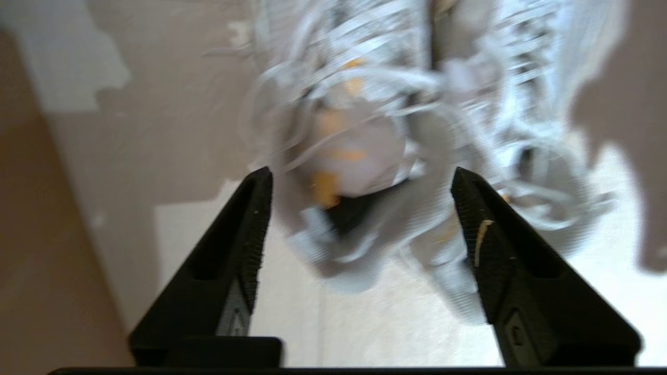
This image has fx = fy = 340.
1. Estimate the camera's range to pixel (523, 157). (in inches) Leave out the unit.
9.9
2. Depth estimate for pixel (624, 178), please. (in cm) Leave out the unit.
27.8
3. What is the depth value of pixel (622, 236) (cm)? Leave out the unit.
29.9
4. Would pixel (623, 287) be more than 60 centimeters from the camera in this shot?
No.
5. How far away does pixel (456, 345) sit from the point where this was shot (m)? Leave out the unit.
0.343
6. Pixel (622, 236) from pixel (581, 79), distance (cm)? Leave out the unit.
15.6
